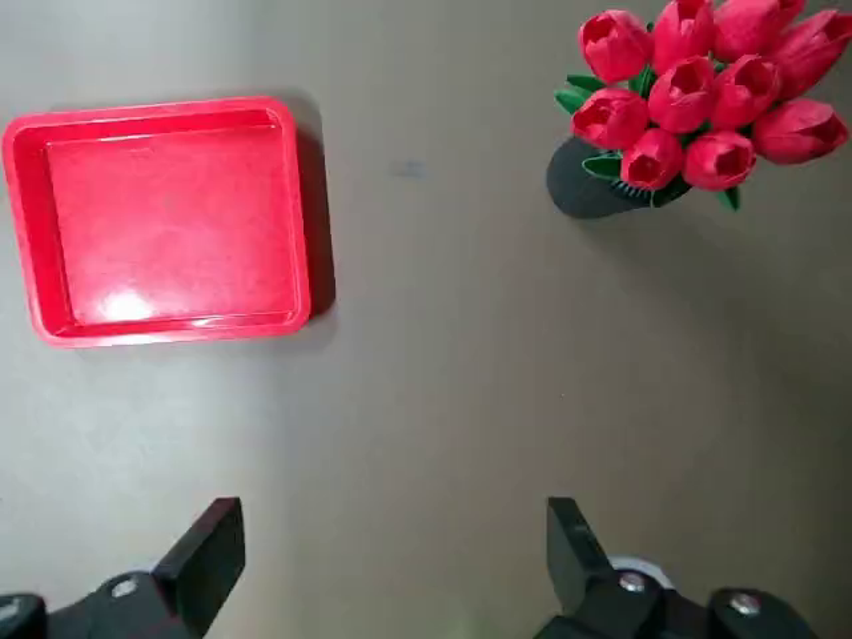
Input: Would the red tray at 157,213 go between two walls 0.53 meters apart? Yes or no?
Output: yes
